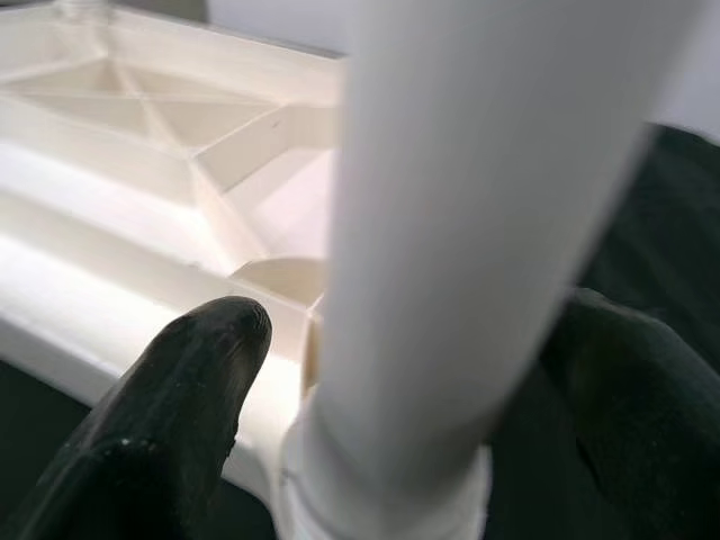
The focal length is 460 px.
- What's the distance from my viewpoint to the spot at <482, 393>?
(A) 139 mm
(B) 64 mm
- (B) 64 mm
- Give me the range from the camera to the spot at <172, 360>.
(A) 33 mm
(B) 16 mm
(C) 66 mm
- (C) 66 mm
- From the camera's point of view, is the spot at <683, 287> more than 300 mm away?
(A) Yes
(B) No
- (B) No
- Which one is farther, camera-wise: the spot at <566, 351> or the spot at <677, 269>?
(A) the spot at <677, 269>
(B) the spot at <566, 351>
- (A) the spot at <677, 269>
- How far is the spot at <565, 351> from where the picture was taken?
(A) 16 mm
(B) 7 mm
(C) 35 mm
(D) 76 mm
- (D) 76 mm
